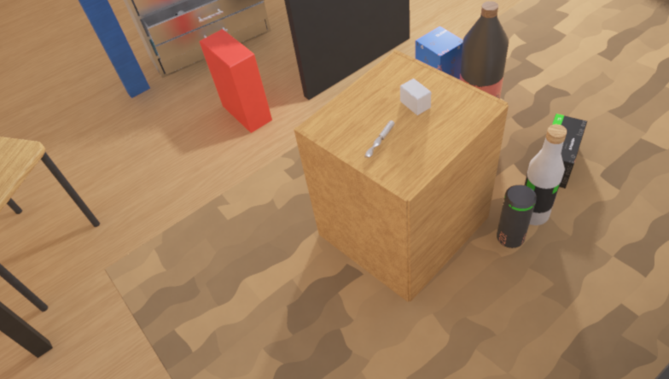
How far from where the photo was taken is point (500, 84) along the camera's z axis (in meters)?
1.121

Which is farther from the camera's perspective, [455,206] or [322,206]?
[322,206]

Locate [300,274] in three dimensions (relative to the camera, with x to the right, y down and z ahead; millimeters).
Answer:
(-65, 164, 1058)

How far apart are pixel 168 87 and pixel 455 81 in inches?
84.12

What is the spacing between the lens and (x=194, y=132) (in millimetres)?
2522

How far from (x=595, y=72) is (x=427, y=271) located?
0.716 meters

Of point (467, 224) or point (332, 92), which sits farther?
point (332, 92)

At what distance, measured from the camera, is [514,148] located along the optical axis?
1196 mm

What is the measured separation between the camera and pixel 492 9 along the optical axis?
1002mm

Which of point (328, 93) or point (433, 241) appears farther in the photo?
point (328, 93)

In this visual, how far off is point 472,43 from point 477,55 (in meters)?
0.025

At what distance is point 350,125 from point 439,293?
1.180 ft

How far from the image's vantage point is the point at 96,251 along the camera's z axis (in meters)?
2.159

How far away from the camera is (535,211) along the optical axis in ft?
3.393

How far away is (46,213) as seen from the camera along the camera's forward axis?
2312mm

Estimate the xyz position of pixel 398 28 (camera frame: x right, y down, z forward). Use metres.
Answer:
(0.311, -0.785, 2.673)

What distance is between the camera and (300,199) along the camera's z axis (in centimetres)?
117.4
